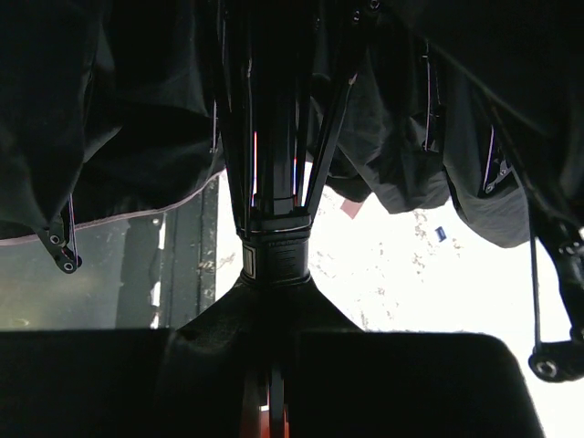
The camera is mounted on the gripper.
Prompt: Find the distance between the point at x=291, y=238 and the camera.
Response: About 4.1 in from the camera.

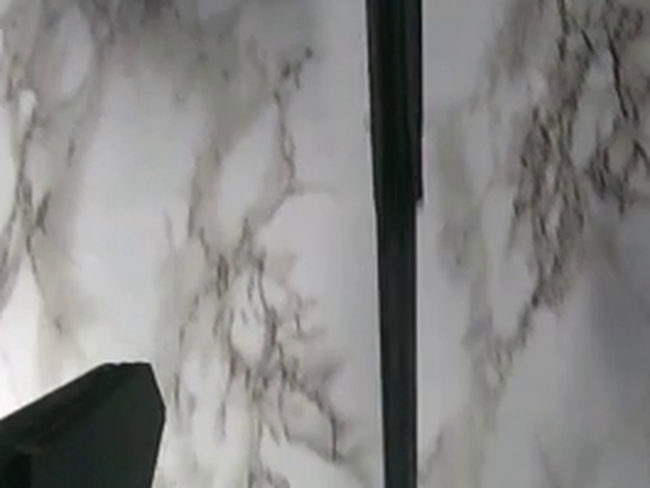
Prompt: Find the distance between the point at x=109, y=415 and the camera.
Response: About 5.2 in from the camera.

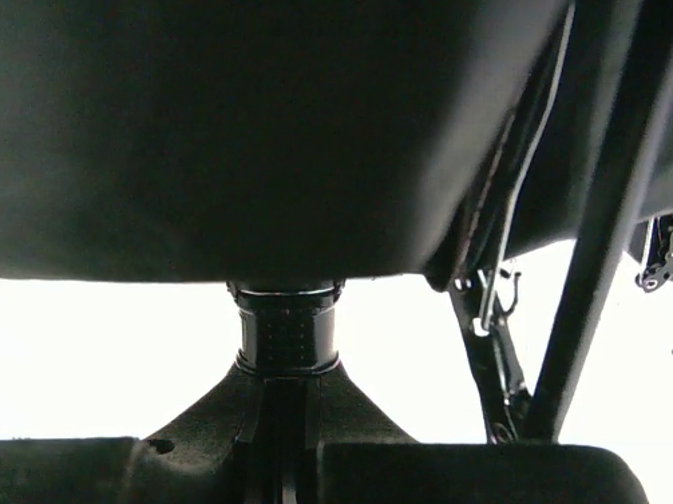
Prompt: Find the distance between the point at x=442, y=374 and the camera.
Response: About 12.4 in from the camera.

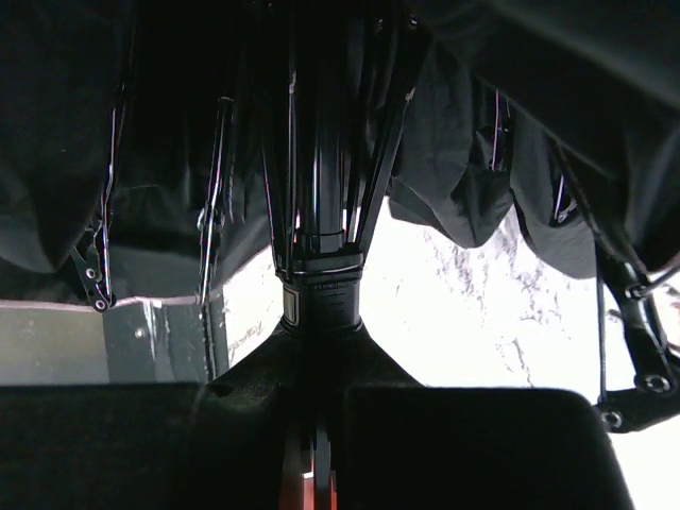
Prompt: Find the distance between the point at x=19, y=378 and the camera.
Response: About 19.4 in from the camera.

